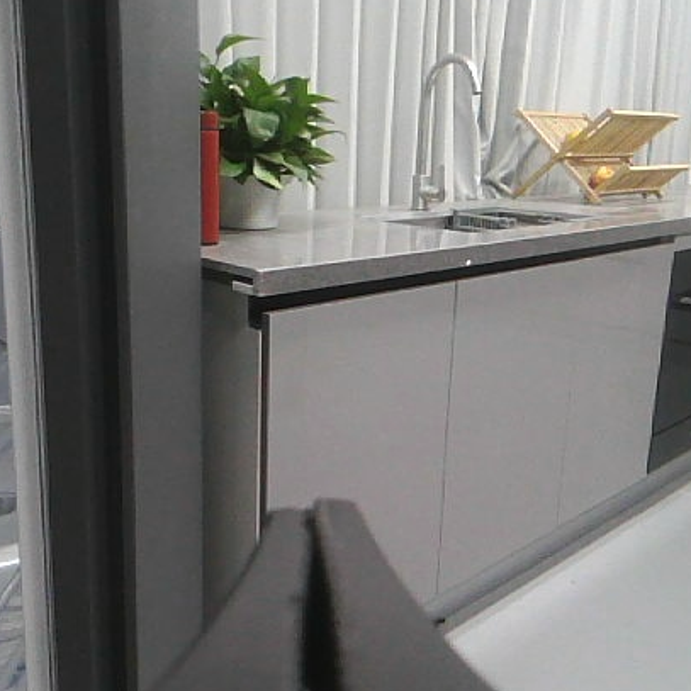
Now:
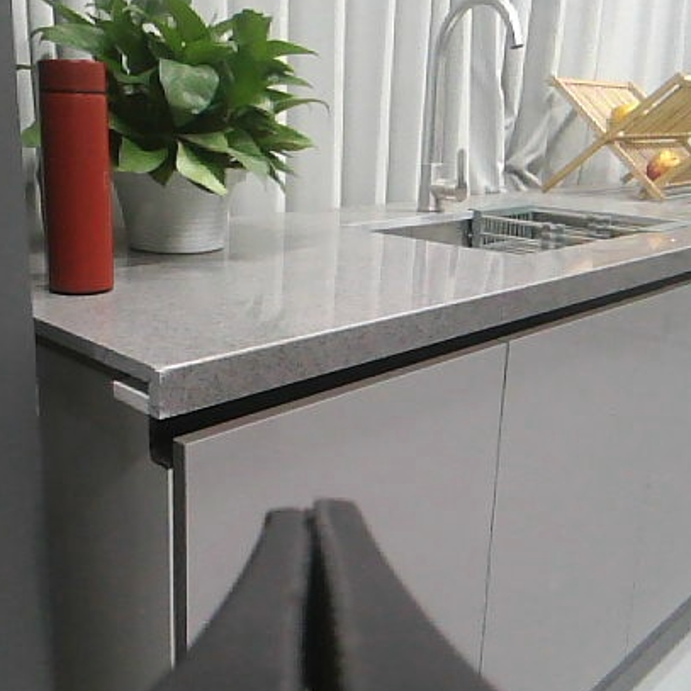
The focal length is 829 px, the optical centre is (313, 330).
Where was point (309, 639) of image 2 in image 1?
on the gripper
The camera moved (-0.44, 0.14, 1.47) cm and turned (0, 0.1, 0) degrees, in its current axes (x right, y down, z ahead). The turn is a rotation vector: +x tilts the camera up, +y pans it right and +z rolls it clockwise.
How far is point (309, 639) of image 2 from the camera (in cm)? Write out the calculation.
In image 1: it moves with the camera, so can't triangulate
Estimated depth ≈ 8.6 cm
